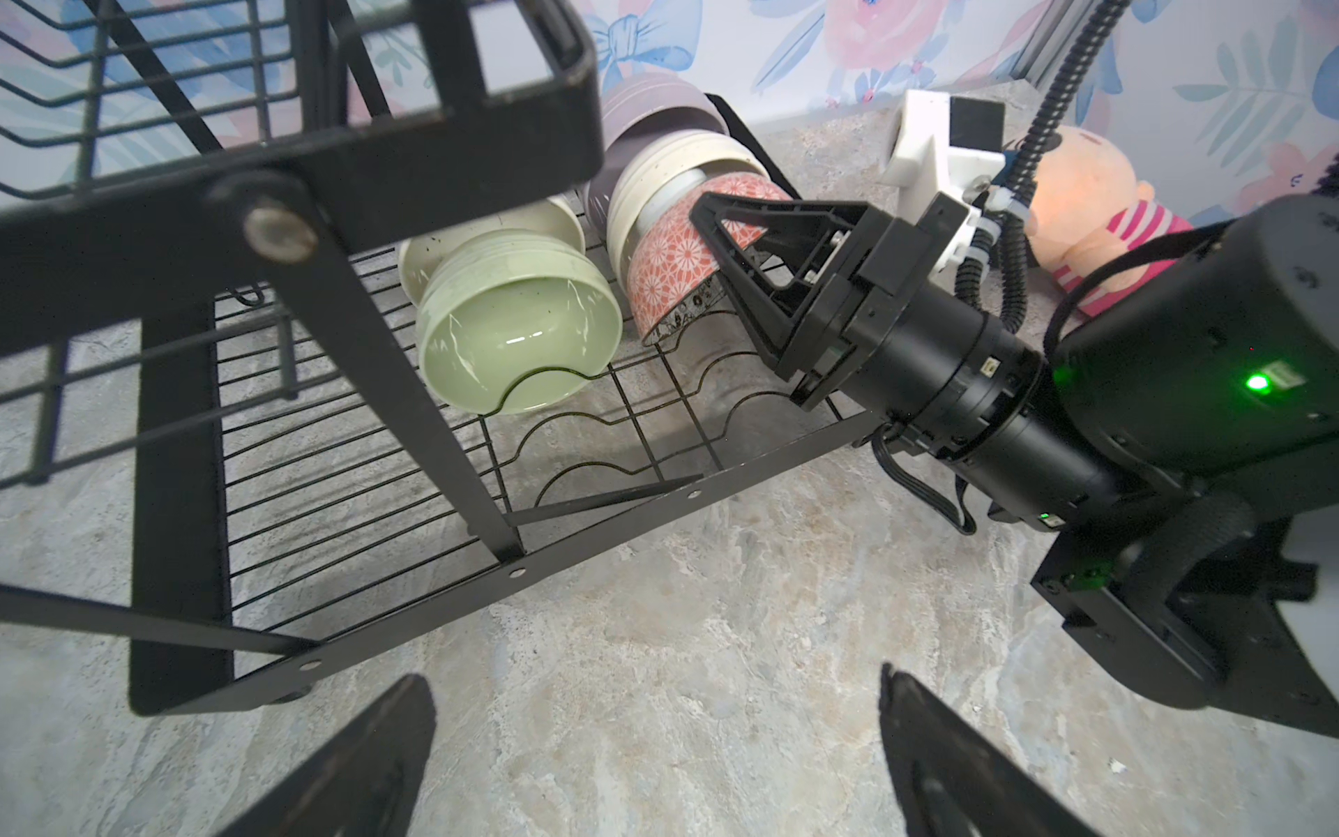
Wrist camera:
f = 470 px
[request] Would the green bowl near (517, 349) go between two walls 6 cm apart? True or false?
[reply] false
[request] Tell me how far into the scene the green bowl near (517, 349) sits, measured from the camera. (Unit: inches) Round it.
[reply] roughly 12 in
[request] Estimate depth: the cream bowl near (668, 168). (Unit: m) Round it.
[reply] roughly 0.26 m
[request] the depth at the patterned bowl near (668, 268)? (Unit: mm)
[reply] roughly 237 mm
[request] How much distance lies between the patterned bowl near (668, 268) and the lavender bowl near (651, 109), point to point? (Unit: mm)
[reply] roughly 118 mm
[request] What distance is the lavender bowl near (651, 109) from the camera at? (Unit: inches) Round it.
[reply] roughly 11 in
